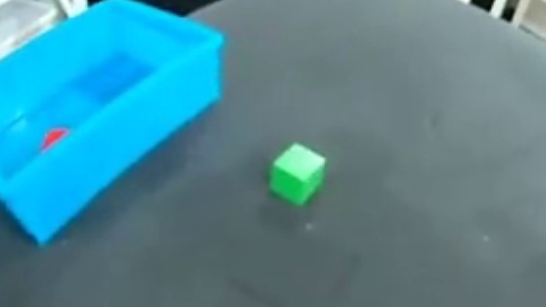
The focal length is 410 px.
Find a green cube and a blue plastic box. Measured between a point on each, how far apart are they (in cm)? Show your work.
Green cube: at (296, 175), depth ≈ 30.1 cm
Blue plastic box: at (72, 107), depth ≈ 35.7 cm
Difference in the image plane ≈ 24.0 cm
Depth difference = 35.7 - 30.1 = 5.6 cm
Distance = sqrt(difference in the image plane^2 + depth difference^2) = sqrt(24.0^2 + 5.6^2) = 24.6 cm
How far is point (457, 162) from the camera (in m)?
0.38
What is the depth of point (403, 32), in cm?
52.9
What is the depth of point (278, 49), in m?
0.46
